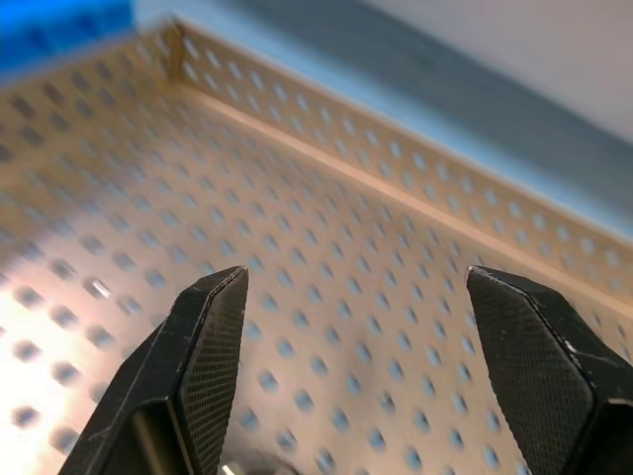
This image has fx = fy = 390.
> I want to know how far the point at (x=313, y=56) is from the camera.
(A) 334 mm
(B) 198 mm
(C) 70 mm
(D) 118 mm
(A)
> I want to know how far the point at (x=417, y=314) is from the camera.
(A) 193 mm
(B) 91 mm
(A)
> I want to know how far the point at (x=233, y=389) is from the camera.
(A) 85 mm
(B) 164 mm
(A)
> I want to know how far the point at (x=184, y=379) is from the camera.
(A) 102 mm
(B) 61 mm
(B)
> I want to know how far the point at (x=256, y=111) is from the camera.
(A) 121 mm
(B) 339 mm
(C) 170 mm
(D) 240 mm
(D)
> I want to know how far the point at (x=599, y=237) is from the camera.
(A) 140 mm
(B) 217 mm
(B)
